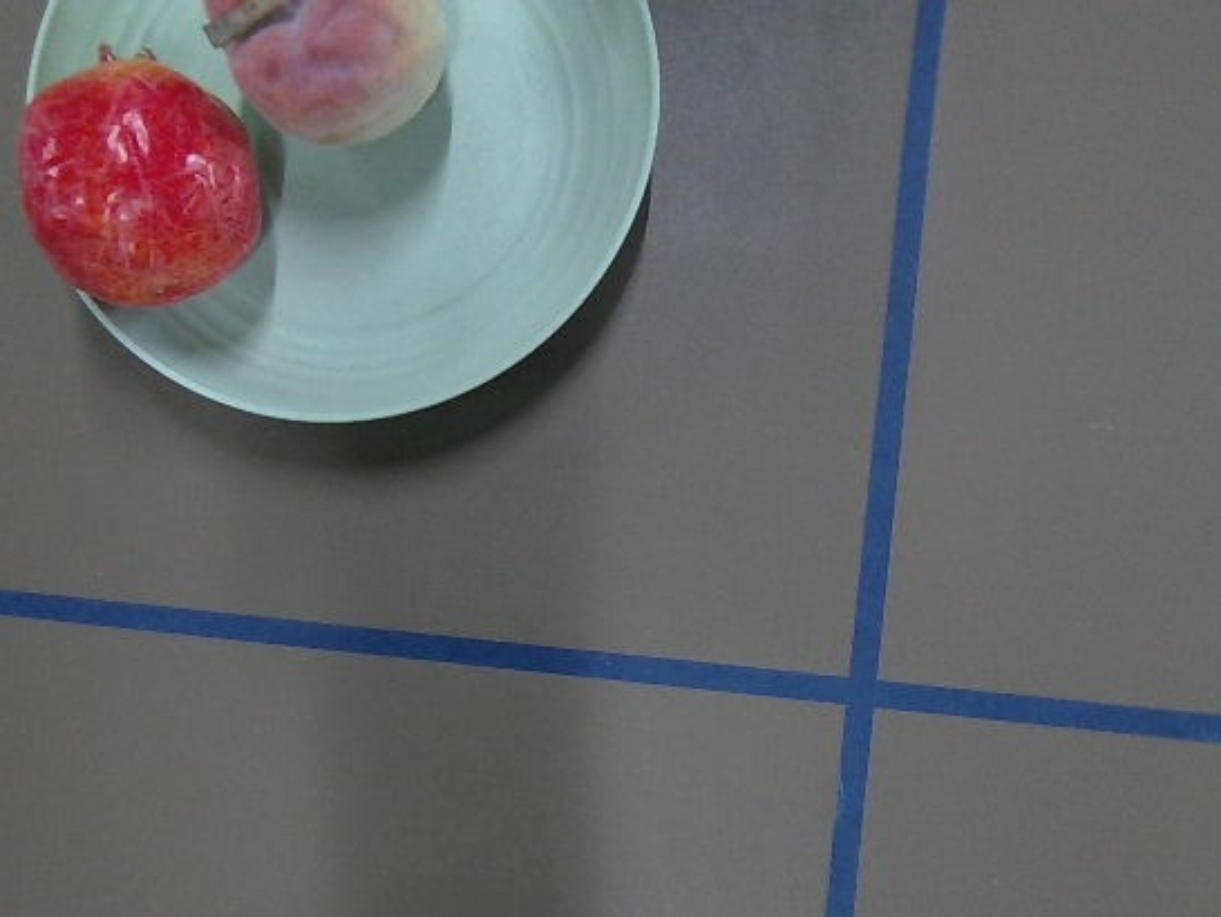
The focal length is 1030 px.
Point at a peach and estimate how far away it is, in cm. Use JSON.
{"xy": [332, 68], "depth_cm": 33.1}
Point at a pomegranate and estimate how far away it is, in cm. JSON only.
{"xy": [137, 162], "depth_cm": 32.7}
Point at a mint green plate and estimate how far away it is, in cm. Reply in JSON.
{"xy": [426, 251], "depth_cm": 38.8}
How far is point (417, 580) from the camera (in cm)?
39.1
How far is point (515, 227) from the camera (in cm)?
38.5
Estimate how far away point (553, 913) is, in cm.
38.5
